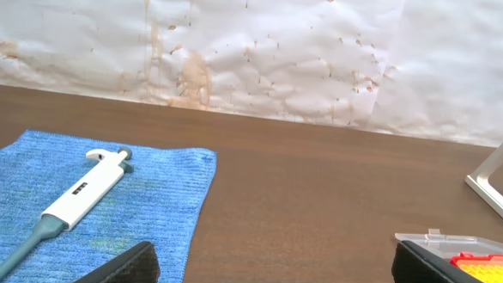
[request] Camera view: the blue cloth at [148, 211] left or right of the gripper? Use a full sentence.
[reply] With the gripper as reference, the blue cloth at [148, 211] sits to the left.
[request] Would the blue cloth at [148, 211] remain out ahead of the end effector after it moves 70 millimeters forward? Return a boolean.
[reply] True
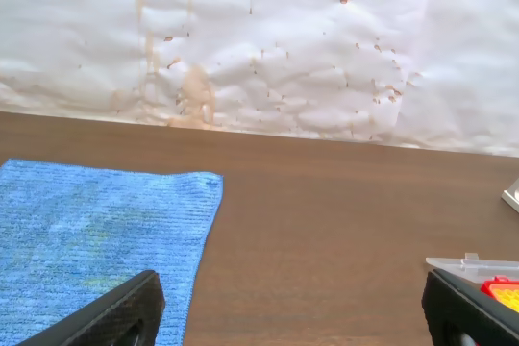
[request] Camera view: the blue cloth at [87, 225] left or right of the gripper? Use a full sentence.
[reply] With the gripper as reference, the blue cloth at [87, 225] sits to the left.
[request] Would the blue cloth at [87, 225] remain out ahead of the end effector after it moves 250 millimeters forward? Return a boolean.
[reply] False
